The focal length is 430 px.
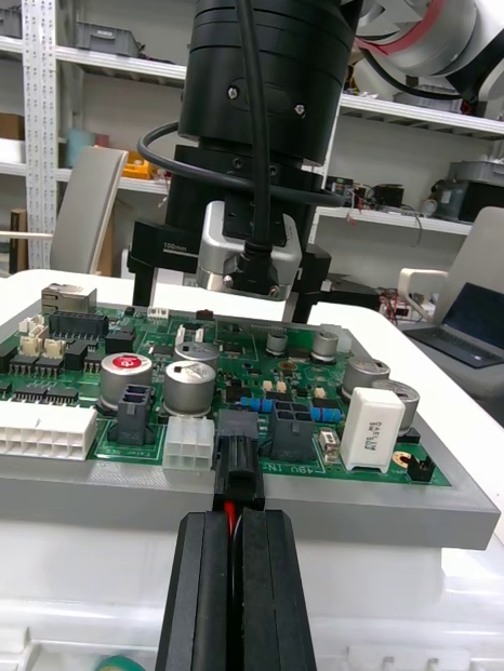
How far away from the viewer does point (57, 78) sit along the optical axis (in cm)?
216.3

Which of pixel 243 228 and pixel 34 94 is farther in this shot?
pixel 34 94

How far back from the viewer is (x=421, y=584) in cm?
14.1

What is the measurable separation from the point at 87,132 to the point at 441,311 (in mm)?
2208

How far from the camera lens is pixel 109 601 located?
0.434ft

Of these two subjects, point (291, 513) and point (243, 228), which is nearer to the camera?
point (291, 513)

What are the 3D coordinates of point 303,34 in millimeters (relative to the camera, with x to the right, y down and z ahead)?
(25, -144, 200)

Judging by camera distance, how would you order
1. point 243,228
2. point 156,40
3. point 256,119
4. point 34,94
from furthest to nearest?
point 156,40
point 34,94
point 243,228
point 256,119

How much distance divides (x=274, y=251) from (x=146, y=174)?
8.149 feet

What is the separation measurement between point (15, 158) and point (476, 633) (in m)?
2.888

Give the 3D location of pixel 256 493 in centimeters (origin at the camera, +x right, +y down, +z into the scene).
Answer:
(0.1, 4.1, 10.9)

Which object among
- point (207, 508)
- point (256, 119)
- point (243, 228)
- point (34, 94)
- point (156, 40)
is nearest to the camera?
point (207, 508)

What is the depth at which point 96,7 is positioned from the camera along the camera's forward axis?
8.015ft

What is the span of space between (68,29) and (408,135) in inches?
86.30

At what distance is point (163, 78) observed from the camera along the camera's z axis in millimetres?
2271

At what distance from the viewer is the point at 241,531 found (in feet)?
0.320

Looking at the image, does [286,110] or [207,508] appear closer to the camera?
[207,508]

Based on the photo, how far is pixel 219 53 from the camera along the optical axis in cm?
20.2

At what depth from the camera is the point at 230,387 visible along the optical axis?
18.1 cm

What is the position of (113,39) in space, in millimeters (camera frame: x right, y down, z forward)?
(-697, -1490, 2086)

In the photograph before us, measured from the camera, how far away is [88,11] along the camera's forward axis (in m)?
2.444

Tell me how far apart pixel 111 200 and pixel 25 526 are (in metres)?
0.982

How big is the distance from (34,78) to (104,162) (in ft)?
5.179
